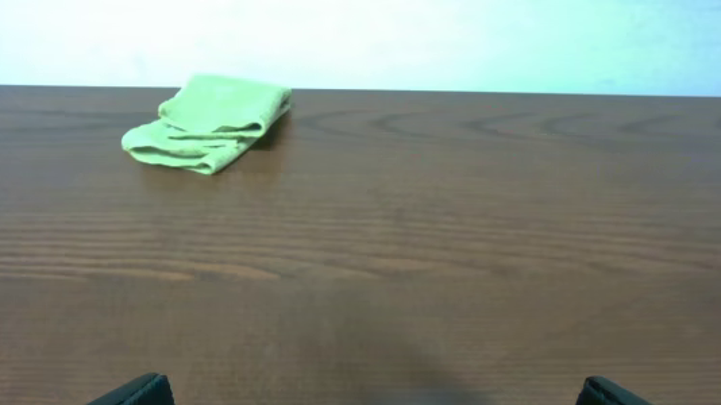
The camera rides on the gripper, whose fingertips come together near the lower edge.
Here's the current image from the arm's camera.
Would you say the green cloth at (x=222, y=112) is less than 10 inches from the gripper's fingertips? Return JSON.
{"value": false}
